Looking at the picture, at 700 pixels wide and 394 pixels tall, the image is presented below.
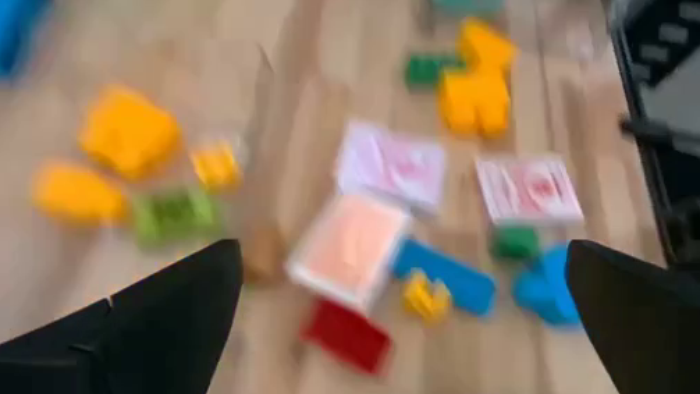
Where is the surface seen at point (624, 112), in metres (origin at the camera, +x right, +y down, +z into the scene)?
(0.315, -0.098, 0.498)

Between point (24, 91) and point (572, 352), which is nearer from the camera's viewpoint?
point (572, 352)

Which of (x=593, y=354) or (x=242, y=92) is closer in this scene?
(x=593, y=354)

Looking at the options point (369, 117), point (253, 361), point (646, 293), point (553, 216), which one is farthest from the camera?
point (369, 117)

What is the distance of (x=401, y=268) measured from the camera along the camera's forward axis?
368 millimetres

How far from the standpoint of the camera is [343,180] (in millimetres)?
392

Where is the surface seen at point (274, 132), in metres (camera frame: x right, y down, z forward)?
(-0.071, -0.061, 0.428)

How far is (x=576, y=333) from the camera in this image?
1.224ft

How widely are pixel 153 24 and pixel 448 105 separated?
0.32 m

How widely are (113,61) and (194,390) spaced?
444 mm

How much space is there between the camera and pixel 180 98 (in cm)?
43.3

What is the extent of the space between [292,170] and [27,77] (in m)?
0.26

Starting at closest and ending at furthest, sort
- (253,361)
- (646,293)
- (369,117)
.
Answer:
(646,293) < (253,361) < (369,117)

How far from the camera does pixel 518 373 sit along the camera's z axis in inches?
13.88

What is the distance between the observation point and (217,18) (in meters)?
0.48

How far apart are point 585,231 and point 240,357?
32.7 cm

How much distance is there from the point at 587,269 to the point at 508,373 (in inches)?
11.56

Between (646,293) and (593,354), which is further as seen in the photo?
(593,354)

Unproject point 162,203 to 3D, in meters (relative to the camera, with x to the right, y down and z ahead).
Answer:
(-0.145, 0.005, 0.354)

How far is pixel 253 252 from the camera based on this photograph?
0.36 meters

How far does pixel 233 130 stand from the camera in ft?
1.39

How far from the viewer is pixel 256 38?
480 mm
